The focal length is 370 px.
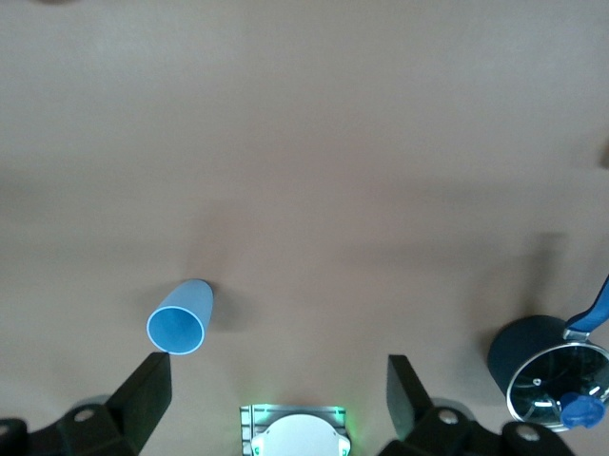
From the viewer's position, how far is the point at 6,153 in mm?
521

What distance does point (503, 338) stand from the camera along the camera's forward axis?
1.991ft

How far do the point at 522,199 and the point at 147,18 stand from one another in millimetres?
572

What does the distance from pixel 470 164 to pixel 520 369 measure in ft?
1.030

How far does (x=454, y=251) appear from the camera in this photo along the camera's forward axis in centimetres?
57.0

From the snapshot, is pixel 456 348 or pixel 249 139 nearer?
pixel 249 139

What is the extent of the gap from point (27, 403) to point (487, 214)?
0.874 meters

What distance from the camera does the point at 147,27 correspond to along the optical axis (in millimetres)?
465

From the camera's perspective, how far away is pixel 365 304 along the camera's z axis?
60.4 cm

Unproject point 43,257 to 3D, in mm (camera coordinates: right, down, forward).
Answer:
(-418, 45, 578)

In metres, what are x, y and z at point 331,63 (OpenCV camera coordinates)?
(0.032, -0.218, 0.479)

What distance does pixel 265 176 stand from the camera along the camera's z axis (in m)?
0.531

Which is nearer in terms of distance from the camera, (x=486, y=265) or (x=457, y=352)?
(x=486, y=265)

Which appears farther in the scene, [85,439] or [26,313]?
[26,313]

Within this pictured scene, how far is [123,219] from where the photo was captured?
55.5 centimetres

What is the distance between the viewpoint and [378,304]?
60.3 centimetres

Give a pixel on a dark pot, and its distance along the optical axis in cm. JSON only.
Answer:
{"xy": [549, 372], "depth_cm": 55.4}

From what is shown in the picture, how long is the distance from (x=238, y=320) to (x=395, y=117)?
15.85 inches
